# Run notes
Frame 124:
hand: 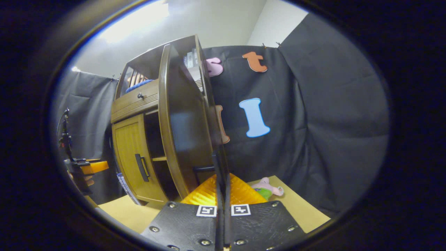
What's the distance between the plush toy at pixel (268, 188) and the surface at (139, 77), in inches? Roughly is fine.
49 inches
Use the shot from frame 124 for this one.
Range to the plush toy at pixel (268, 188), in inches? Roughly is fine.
17 inches
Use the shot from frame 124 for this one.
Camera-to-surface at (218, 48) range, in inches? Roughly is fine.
33 inches
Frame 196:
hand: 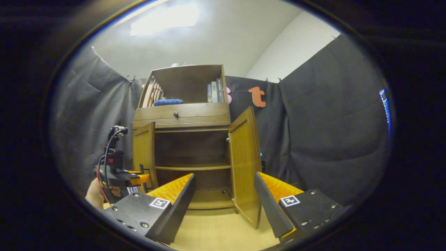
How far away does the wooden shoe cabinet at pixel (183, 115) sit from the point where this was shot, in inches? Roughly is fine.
22 inches
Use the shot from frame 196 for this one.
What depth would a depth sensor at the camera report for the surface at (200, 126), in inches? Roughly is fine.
22 inches
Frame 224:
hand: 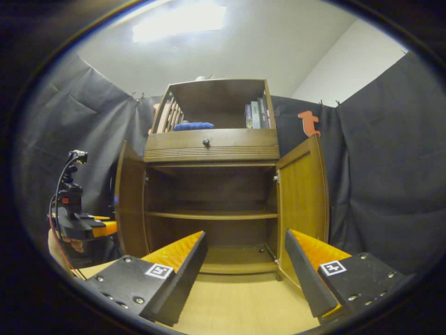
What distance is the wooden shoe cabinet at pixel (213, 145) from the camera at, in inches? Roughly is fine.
22 inches
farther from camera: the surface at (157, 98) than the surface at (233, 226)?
Yes
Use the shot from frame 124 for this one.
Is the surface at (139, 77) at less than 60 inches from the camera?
Yes
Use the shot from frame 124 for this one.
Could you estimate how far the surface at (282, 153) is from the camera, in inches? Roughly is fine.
28 inches
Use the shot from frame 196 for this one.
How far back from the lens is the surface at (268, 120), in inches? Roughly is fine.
42 inches
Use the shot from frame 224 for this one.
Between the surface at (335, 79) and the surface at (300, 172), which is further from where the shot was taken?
The surface at (335, 79)
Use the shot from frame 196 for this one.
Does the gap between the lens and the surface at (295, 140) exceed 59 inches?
No
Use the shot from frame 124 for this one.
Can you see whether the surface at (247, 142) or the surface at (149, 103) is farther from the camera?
The surface at (247, 142)
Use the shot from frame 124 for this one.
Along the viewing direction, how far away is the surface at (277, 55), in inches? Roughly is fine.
31 inches
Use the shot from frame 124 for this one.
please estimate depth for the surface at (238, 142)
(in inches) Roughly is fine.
29 inches
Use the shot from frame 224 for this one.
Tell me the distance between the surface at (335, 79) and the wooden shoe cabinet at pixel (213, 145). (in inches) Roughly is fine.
71 inches
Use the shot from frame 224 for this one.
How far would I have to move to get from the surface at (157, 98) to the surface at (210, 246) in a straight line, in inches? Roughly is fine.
51 inches
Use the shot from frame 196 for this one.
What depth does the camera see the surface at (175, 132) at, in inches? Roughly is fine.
21 inches
